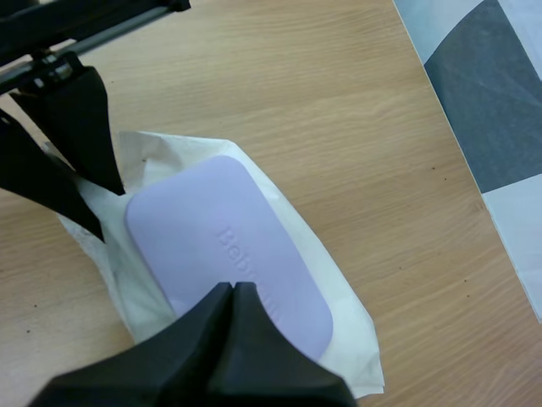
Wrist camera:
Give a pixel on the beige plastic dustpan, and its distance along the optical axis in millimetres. There isn't a beige plastic dustpan in this view.
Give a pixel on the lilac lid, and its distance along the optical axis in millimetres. 221,238, 136 mm
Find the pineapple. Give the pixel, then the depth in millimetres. I'd need a view that shows the pineapple, and this one doesn't.
